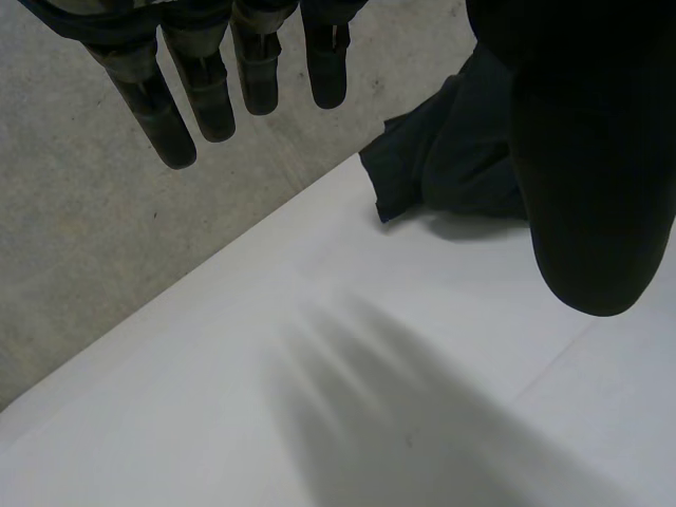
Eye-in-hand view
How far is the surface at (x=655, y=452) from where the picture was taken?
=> 143 millimeters
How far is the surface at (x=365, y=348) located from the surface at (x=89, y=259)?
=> 492 millimeters
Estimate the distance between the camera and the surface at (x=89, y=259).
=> 587 millimeters
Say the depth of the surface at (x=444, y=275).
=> 295 millimeters
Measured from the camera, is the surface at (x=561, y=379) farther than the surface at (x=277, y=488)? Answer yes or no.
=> no
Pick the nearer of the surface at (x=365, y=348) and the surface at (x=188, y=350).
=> the surface at (x=365, y=348)
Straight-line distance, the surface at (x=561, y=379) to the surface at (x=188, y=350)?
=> 343 millimeters
